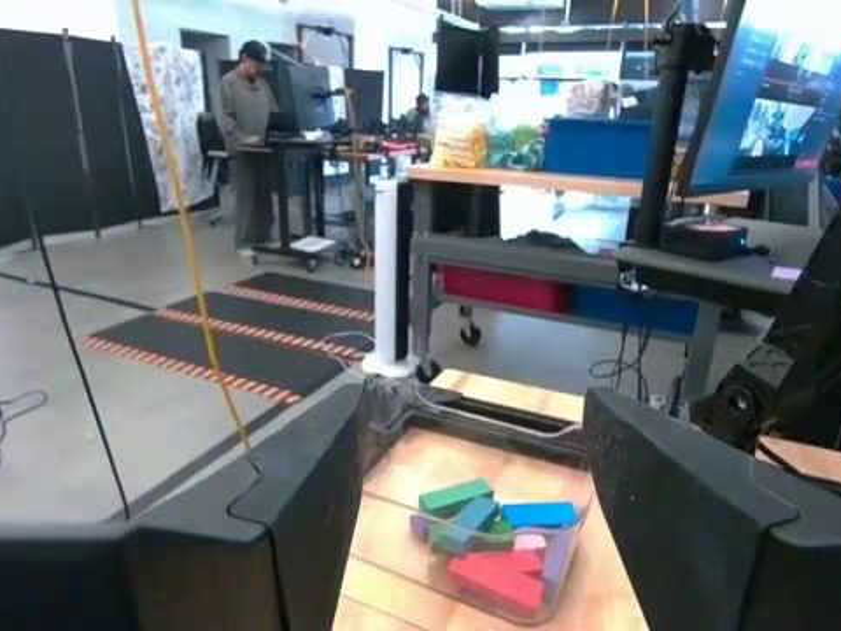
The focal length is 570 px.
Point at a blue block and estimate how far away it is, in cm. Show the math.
Position in the image: (549, 514)
Endpoints: (503, 516), (577, 513)
Apparent size = sqrt((577 - 503)^2 + (516 - 513)^2) = 74 px
Real size: about 7.1 cm
Depth = focal length * real size / apparent size = 570 * 7.1 / 74 = 54.7 cm
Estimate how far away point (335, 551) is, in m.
0.082
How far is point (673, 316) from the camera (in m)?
2.088
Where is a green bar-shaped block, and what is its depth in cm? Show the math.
Position in the image: (440, 502)
Endpoints: (422, 509), (493, 490)
Apparent size = sqrt((493 - 422)^2 + (509 - 490)^2) = 73 px
Real size: about 7.3 cm
Depth = focal length * real size / apparent size = 570 * 7.3 / 73 = 57.0 cm
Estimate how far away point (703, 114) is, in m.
0.847
